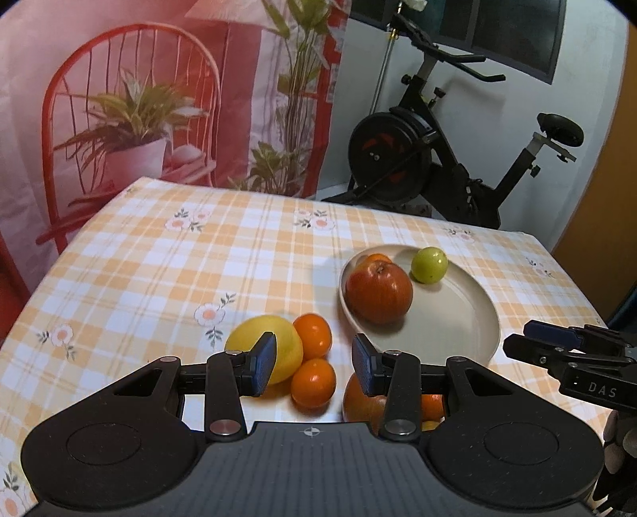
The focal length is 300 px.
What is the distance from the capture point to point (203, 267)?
335 millimetres

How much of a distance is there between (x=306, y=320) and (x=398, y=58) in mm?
1714

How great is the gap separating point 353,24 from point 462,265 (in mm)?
1386

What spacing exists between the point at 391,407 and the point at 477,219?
1.343m

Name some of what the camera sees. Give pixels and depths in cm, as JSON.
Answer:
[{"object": "checked tablecloth", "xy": [159, 263], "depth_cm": 32.8}]

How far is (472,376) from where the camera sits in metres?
0.084

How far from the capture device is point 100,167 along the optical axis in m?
0.433

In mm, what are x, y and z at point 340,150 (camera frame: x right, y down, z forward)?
(163, -666, 1578)

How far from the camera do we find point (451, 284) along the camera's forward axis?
1.198 feet

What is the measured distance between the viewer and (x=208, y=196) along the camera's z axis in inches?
18.48

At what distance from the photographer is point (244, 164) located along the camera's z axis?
2.556 feet

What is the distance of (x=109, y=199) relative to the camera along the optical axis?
0.485 meters

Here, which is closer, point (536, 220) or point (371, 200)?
point (536, 220)

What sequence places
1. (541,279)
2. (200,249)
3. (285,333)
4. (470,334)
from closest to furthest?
(285,333) → (470,334) → (200,249) → (541,279)

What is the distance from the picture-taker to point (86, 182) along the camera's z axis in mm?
424

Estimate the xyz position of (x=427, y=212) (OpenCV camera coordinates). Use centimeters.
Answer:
(61.3, -29.9, 148.0)

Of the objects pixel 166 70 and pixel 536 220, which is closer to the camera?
pixel 166 70

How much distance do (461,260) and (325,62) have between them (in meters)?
0.772
